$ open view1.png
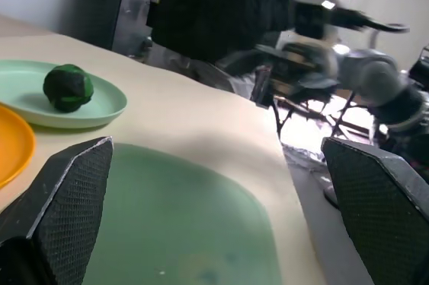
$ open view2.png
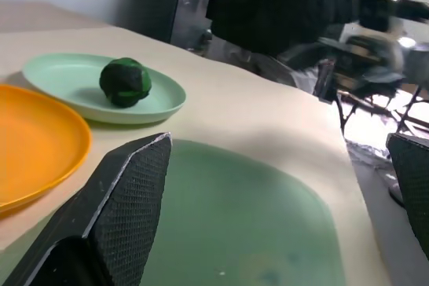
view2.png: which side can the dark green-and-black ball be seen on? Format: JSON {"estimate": "left"}
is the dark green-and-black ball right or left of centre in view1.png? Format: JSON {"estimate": "left"}
